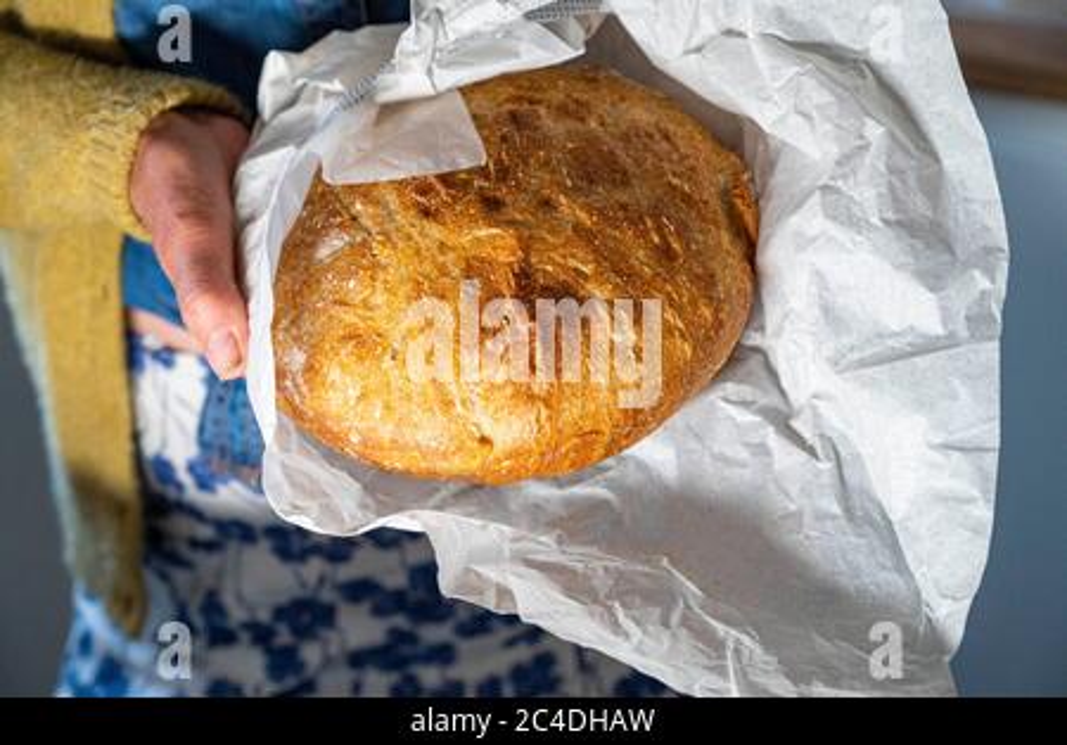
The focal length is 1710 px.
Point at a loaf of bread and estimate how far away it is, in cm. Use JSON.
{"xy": [506, 257], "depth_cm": 75.0}
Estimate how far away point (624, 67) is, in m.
0.86
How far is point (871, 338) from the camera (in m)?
0.79
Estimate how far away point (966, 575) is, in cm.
77.7
